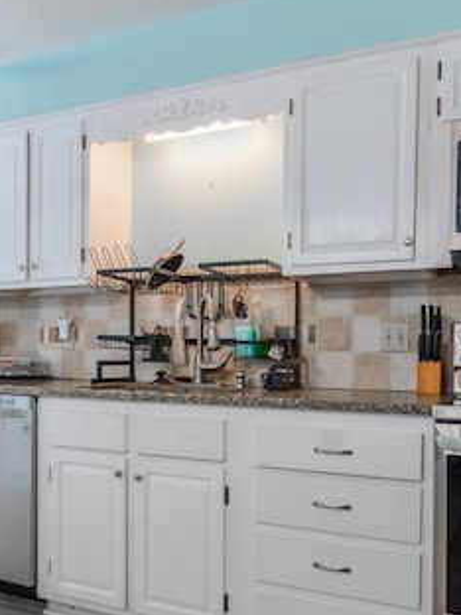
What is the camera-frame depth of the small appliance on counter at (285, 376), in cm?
268.4
